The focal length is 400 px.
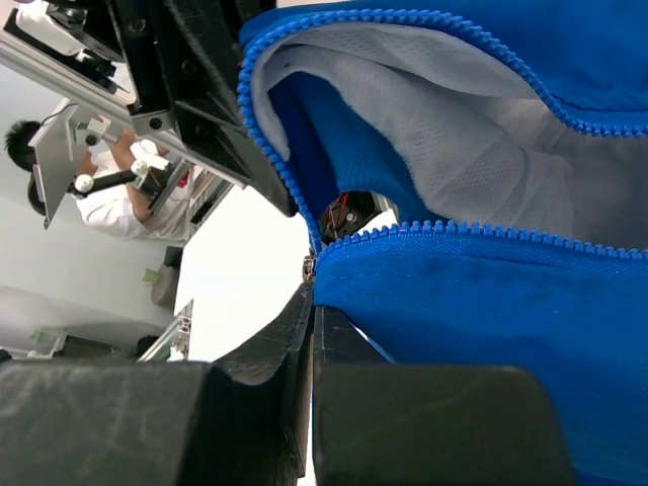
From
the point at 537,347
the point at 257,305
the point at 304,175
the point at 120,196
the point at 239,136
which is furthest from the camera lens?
the point at 120,196

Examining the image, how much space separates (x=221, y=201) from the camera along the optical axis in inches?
38.01

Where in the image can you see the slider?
(307,266)

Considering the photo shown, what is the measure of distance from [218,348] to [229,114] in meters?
0.57

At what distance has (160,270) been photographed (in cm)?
275.6

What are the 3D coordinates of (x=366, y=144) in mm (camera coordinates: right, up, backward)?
(12, 35, -147)

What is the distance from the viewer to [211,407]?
0.03 metres

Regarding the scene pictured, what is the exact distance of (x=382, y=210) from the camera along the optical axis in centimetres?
48.0

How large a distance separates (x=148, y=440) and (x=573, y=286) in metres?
0.11

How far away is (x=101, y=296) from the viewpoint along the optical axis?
2548 mm

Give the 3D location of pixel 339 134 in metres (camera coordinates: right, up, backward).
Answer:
(0.002, 0.039, -0.146)

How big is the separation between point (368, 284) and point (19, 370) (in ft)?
0.28

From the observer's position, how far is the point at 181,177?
1409 mm

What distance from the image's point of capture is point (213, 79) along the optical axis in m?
0.16

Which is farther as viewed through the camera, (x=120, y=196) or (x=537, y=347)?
(x=120, y=196)

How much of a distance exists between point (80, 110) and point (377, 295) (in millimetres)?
996

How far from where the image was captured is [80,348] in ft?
8.48

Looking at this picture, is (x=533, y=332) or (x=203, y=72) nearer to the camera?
(x=533, y=332)
